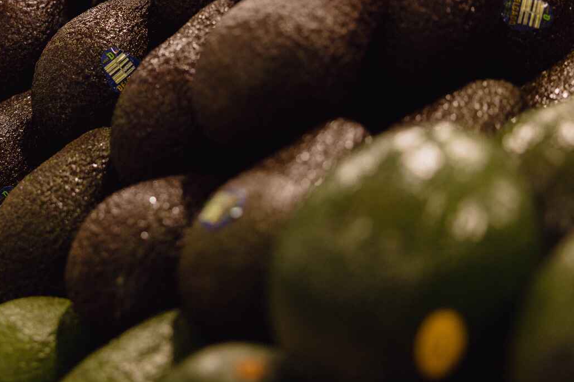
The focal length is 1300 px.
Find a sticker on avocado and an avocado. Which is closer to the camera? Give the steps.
Sticker on avocado: pixel (439, 344), depth ≈ 40.1 cm
Avocado: pixel (252, 232), depth ≈ 46.4 cm
Compare the depths: 40.1 < 46.4
Closer: sticker on avocado
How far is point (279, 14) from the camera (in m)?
0.500
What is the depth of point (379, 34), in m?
0.524
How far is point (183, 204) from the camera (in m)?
0.517
